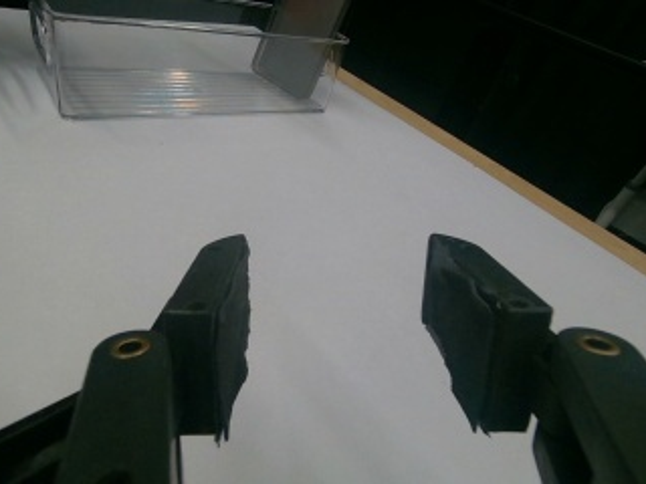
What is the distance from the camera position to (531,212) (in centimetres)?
40.5

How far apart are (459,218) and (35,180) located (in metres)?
0.301

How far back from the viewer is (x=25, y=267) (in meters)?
0.203

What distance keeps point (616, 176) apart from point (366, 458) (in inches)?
83.07

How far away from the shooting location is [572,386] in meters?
0.064

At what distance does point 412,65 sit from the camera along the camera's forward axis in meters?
1.590

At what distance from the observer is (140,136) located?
0.321 meters

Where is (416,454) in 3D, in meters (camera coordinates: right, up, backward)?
(0.040, -0.090, -0.188)

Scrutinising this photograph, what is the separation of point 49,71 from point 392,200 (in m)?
0.273

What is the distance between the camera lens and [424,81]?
1579 millimetres

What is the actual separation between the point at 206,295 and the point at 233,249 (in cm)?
1.9

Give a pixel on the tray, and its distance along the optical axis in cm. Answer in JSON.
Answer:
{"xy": [176, 81], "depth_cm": 34.6}

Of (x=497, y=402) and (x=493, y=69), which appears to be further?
(x=493, y=69)

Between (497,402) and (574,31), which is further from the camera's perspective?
(574,31)

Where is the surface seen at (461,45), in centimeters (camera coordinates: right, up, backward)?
(45.1, 64.6, -145.8)

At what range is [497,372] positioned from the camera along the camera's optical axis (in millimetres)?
76

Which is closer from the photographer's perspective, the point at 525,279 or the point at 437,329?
the point at 437,329

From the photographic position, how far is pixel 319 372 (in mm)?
206
